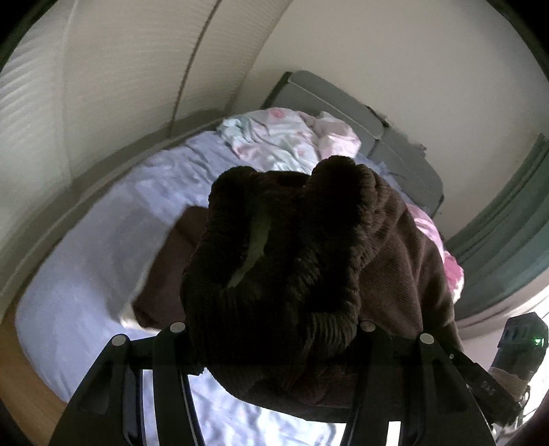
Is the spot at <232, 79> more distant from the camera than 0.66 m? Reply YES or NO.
YES.
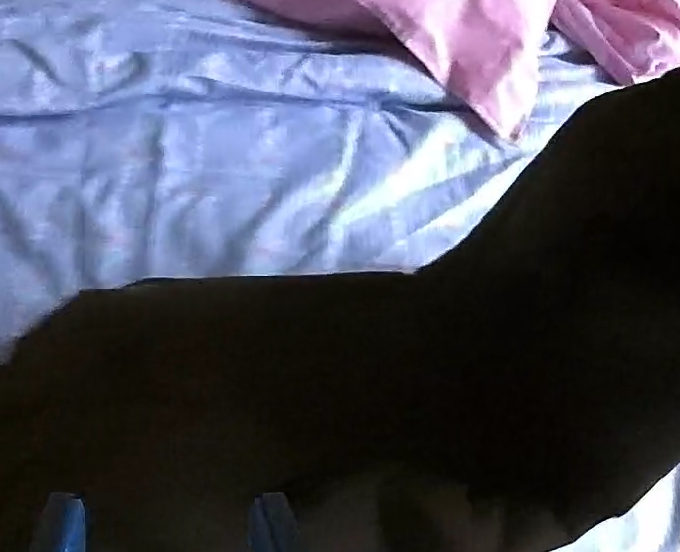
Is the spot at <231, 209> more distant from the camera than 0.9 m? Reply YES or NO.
NO.
